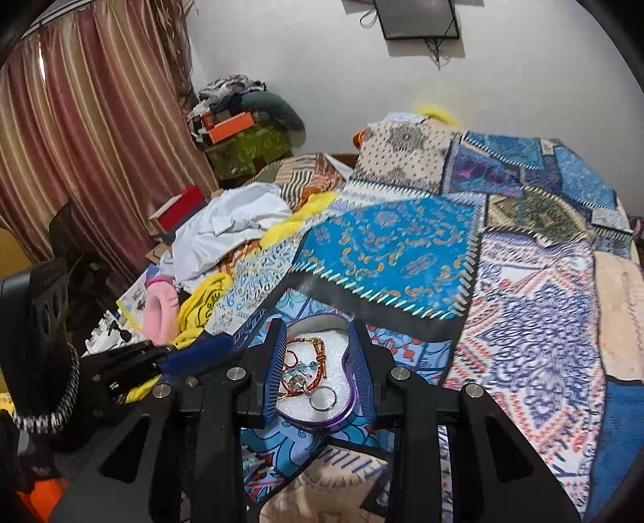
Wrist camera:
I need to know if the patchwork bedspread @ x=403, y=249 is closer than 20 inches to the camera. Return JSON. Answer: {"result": true}
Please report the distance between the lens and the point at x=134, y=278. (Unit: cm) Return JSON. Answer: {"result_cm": 141.0}
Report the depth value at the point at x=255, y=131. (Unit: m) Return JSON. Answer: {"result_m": 1.380}
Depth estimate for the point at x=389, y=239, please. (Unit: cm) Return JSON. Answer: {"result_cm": 31.0}
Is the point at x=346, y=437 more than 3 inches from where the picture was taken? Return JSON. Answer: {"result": true}
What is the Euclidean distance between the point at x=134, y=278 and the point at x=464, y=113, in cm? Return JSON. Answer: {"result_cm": 230.6}
